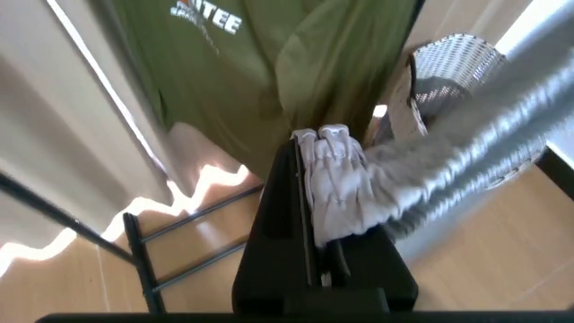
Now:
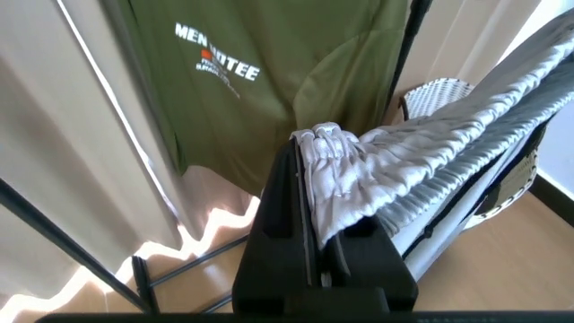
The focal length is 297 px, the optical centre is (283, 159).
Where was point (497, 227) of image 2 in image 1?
[494, 196]
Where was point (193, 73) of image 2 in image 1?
[168, 18]
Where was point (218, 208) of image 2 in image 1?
[210, 165]
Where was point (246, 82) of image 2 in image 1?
[225, 35]
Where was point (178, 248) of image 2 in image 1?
[170, 204]
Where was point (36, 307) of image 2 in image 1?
[29, 256]
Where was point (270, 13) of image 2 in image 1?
out of view
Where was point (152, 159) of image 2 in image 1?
[134, 114]
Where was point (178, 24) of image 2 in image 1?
out of view
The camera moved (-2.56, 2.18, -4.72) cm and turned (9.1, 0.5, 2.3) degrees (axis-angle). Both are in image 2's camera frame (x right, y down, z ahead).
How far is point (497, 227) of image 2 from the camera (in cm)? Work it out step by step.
Same point in image 1: (494, 196)
Lens distortion: small
With the camera's turn undone = (494, 196) rotated by (-9.1, -0.5, -2.3) degrees = (499, 236)
Shift in y = 236 − 227 = 9 px, too small to triangulate
Depth ≈ 112.0 cm
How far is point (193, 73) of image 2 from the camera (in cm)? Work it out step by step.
Same point in image 1: (168, 18)
Lens distortion: small
With the camera's turn undone = (168, 18) rotated by (-9.1, -0.5, -2.3) degrees = (167, 76)
Shift in x = 167 − 193 = -26 px
Pixels from centre = 167 − 283 = -116 px
Depth = (focal length × move right − pixels from centre × move ahead) ÷ shift = (297 × (-2.56) − (-116) × (-4.72)) ÷ (-26) = (-760.32 − 547.52) ÷ (-26) = -1307.84 ÷ (-26) = 50.3 cm
